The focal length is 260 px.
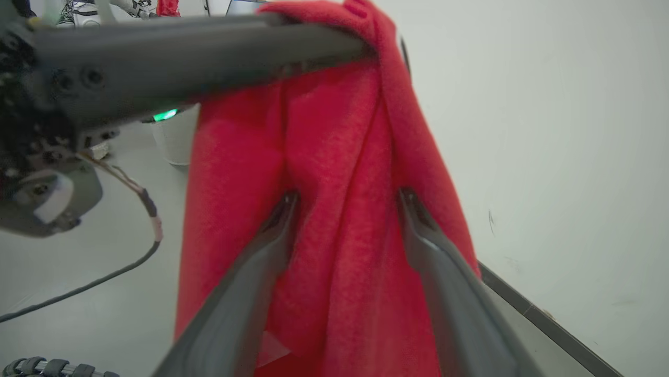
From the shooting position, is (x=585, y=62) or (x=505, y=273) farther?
(x=505, y=273)

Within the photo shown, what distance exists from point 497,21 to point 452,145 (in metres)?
0.256

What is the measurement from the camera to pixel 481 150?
1.842ft

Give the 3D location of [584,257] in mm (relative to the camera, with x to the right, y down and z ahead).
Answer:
(432, 123, 433)

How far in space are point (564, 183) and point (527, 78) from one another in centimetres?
19.4

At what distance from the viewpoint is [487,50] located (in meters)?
0.502

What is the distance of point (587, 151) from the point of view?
0.402m

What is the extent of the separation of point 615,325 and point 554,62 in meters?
0.450

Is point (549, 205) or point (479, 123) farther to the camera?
point (479, 123)

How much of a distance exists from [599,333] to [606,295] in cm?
7.9

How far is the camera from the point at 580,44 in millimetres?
378

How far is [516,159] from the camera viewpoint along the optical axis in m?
0.501

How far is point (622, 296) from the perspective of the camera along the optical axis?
394 millimetres

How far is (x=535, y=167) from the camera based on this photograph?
47.5 centimetres

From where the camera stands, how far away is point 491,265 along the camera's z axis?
598 millimetres

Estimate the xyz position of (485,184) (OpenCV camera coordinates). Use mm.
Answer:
(334, -3, 570)

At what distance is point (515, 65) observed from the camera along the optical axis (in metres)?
0.466

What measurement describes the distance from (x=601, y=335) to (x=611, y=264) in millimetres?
141

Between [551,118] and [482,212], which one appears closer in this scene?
[551,118]

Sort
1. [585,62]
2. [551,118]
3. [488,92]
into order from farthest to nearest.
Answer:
1. [488,92]
2. [551,118]
3. [585,62]

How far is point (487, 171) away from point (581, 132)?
17.8cm

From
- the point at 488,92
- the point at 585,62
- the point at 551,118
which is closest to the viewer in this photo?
the point at 585,62

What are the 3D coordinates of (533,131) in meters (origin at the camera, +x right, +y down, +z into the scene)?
(0.361, -0.097, 0.465)
